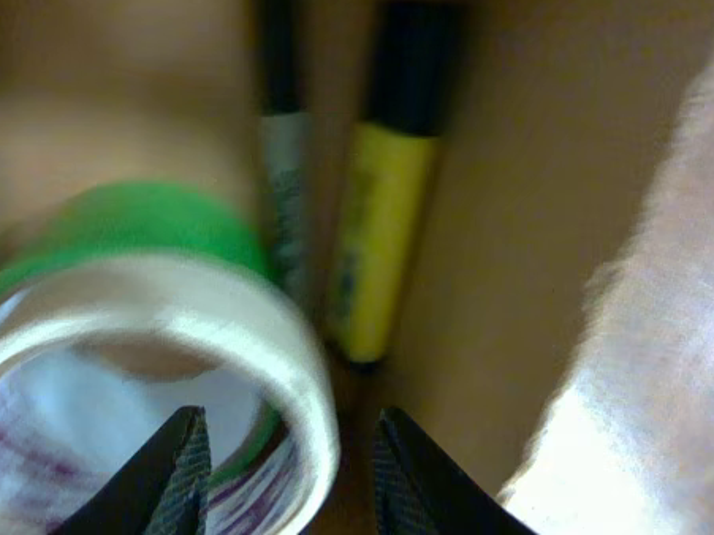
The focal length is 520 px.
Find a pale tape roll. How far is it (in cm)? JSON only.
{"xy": [138, 303], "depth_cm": 10.4}
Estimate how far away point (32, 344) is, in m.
0.104
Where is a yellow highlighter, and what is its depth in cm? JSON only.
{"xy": [417, 38], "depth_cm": 12.9}
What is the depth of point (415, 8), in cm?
12.7
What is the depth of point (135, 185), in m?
0.164
